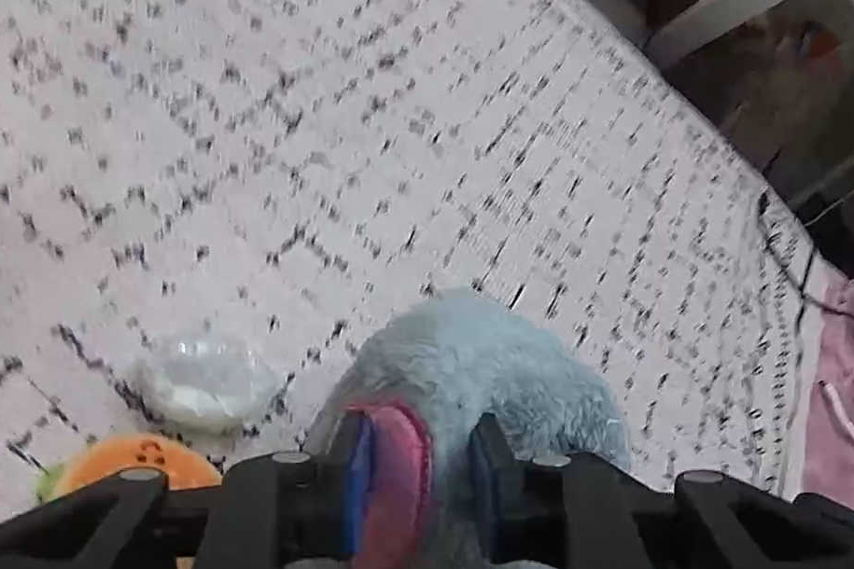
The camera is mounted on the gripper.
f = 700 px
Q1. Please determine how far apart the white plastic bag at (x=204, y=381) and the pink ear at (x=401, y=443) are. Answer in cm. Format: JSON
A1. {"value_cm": 9.4}

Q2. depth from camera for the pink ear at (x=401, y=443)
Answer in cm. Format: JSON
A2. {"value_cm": 13.4}

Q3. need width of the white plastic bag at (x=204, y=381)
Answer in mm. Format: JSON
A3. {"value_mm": 30}

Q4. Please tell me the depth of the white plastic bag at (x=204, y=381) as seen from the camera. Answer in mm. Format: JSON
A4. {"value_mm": 204}

